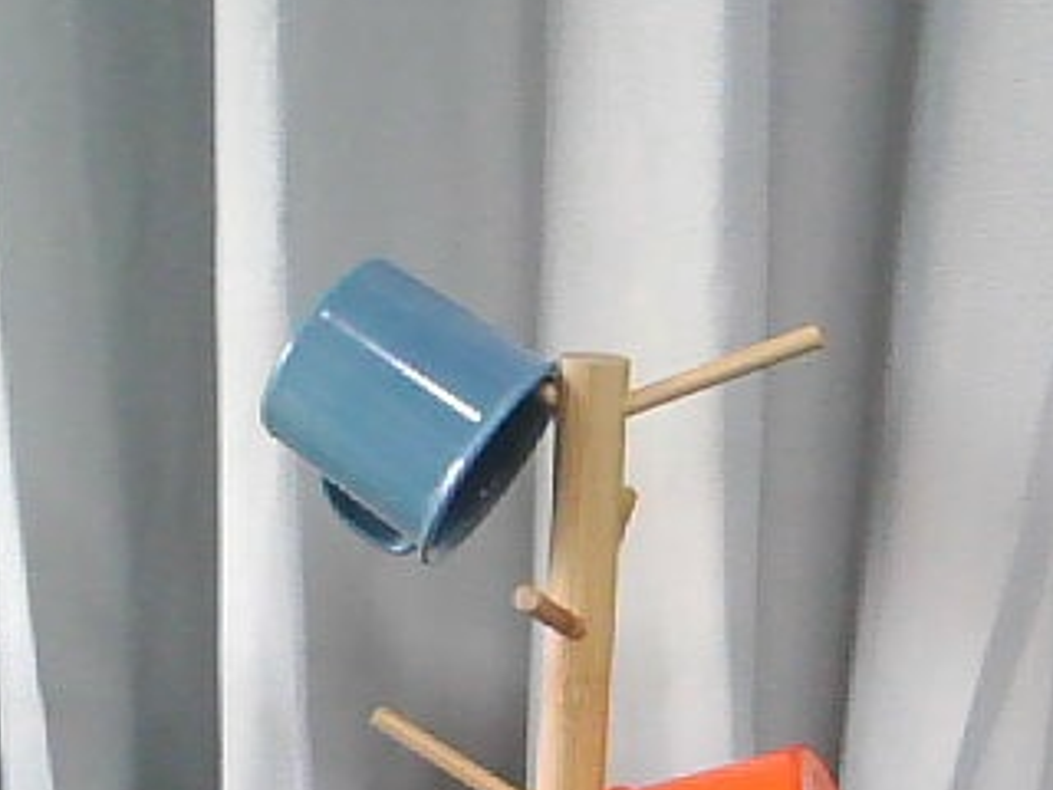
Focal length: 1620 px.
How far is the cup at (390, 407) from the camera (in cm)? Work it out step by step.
Actual span ~ 7.7 cm
Edges: (288, 345), (507, 479)
Apparent span = sqrt((507 - 288)**2 + (479 - 345)**2) = 257 px
Depth = focal length * actual span / apparent span = 1620 * 7.7 / 257 = 48.5 cm
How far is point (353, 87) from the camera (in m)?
0.623
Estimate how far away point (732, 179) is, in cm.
59.5
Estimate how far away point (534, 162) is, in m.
0.627
